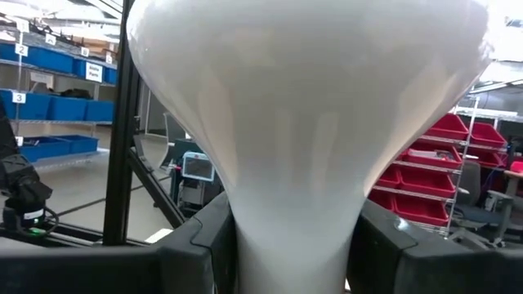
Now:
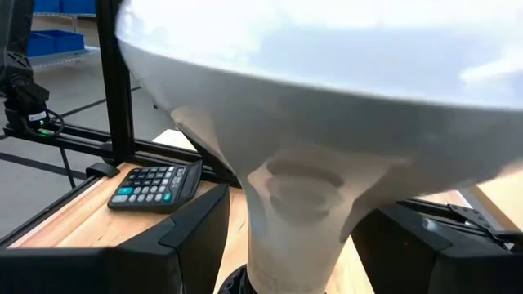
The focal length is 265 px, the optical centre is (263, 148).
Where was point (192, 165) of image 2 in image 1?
hidden
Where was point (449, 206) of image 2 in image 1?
out of view
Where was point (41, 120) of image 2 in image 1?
[36, 218]
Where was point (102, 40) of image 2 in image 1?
[112, 143]
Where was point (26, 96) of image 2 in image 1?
[29, 195]
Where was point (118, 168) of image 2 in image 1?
hidden
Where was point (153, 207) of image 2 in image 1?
out of view
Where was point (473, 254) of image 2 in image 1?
on the gripper
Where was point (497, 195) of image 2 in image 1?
out of view
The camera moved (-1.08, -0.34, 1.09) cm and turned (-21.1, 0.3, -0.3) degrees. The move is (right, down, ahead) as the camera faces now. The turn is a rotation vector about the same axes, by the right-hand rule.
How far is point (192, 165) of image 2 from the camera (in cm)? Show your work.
Same point in image 1: hidden, so can't triangulate
Depth ≈ 50.0 cm
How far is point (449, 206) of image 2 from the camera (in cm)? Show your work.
Same point in image 1: out of view, so can't triangulate
Depth ≈ 53.0 cm
